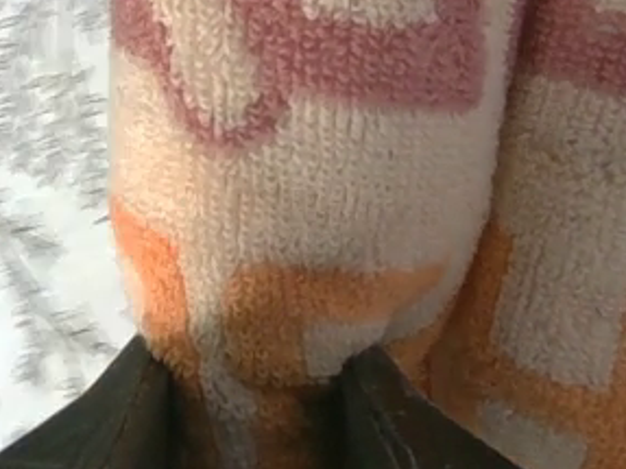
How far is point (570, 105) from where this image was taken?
11.9 centimetres

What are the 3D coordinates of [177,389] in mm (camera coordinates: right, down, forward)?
(-17, 19, 116)

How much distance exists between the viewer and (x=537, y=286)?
12.5cm

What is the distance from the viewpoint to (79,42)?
19.0 cm

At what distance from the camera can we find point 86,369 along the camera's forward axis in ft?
0.690

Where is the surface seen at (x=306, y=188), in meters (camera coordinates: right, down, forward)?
(-0.001, -0.005, 0.108)

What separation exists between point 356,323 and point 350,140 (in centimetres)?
2.4

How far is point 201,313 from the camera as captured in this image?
11.4 cm

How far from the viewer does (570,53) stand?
0.117 m

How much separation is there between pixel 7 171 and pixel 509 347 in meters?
0.129

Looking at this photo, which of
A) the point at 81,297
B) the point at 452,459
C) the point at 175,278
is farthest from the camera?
the point at 81,297

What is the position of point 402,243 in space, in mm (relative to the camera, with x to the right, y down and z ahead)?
(10, 1, 114)

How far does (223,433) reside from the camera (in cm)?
11.8

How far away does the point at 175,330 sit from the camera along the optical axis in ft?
0.383

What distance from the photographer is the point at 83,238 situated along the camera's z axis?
202mm

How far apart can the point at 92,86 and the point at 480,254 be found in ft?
0.319

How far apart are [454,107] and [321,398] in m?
0.039

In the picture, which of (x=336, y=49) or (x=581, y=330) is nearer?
(x=336, y=49)

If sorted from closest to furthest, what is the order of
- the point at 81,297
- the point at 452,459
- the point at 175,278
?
the point at 452,459
the point at 175,278
the point at 81,297

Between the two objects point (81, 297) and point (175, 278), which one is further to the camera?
point (81, 297)

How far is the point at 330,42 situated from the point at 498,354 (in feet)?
0.168

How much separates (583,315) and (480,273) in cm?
1.4
